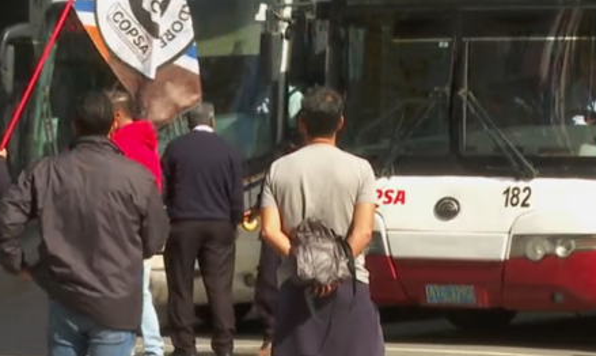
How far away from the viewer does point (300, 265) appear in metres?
8.30

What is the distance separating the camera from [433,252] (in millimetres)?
14562

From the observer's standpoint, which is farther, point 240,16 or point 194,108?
point 240,16

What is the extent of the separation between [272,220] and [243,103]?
787 cm

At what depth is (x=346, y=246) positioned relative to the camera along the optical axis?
8.39 meters

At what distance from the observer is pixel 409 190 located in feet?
48.2

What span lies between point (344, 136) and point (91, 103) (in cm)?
662

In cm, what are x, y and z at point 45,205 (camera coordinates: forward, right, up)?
(846, -107, -12)

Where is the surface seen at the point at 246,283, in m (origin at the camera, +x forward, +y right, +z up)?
(16.27, -0.42, -0.86)

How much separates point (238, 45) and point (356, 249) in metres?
8.37

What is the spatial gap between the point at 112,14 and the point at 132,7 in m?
0.22

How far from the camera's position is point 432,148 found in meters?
14.7

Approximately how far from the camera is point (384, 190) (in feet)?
48.5

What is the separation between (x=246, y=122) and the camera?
1636 centimetres

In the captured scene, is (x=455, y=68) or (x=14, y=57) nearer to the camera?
(x=455, y=68)

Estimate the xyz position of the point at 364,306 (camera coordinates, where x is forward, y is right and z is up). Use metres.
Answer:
(8.51, 0.29, -0.55)

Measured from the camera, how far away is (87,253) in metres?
8.45

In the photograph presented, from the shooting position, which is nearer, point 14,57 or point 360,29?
point 360,29

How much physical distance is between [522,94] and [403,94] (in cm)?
97

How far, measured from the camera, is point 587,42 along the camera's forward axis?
1427 centimetres

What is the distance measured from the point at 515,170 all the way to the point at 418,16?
147 centimetres
